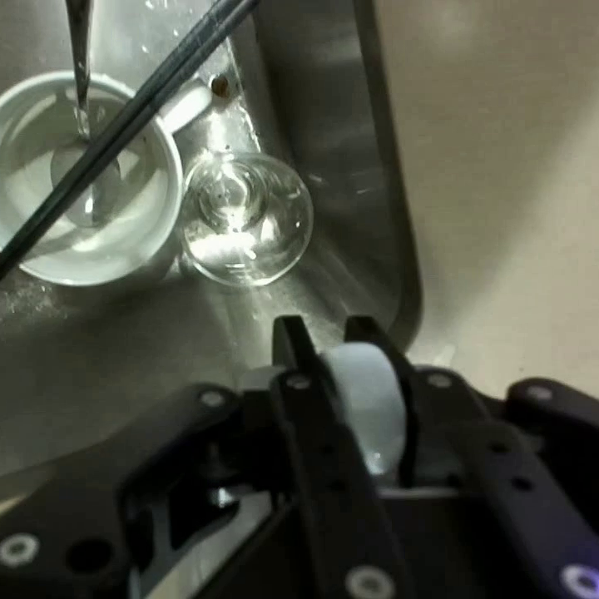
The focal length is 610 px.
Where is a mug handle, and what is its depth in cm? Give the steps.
Location: (190, 101)
Endpoints: (163, 128), (206, 85)
Span in pixels = √((206 − 163)² + (128 − 85)²) = 61 px
Actual span ≈ 3.2 cm
Depth = focal length × actual span ÷ span in pixels = 610 × 3.2 ÷ 61 = 32.0 cm
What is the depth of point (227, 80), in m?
0.38
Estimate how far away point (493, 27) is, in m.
0.21
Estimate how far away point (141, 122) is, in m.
0.30
